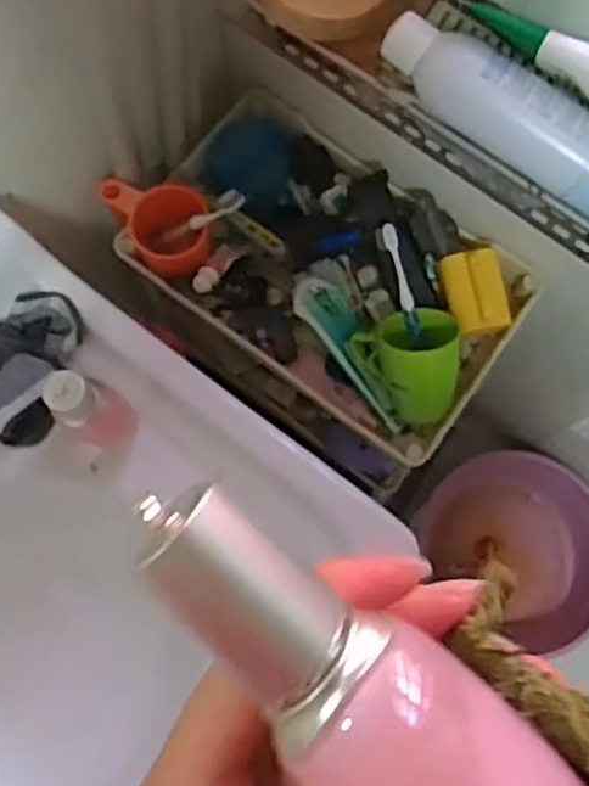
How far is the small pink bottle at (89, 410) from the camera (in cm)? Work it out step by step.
Edge pixels: (43, 387), (135, 433)
Actual size ≈ 7.9 cm
Size in the image = √((135 − 43)² + (433 − 387)²) = 103 px
Focal length ≈ 840 px
Distance from the camera = focal length × actual size / size in the image = 840 × 7.9 / 103 = 64.4 cm
